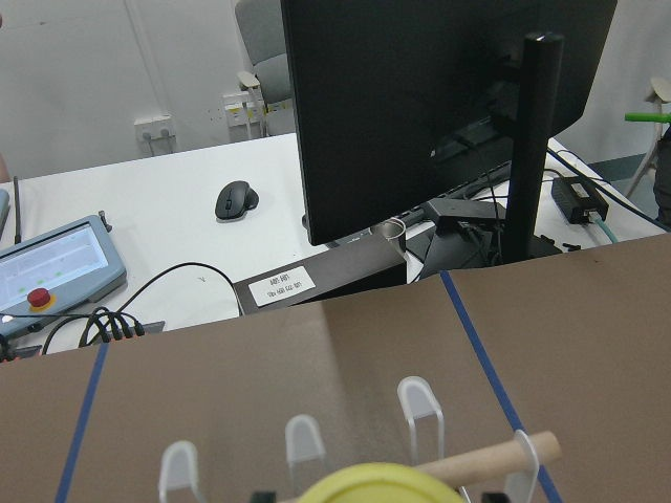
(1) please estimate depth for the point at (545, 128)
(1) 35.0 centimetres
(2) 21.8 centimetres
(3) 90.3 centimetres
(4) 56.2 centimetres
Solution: (4) 56.2 centimetres
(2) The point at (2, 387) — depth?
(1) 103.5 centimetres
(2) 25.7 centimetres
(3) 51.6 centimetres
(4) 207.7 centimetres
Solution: (3) 51.6 centimetres
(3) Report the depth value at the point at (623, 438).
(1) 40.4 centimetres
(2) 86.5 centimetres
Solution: (1) 40.4 centimetres
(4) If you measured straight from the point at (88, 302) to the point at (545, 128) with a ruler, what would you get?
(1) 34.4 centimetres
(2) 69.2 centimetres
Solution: (2) 69.2 centimetres
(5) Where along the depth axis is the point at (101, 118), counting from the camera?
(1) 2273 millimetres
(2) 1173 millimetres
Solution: (1) 2273 millimetres
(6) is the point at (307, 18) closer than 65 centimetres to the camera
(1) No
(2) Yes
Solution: (2) Yes
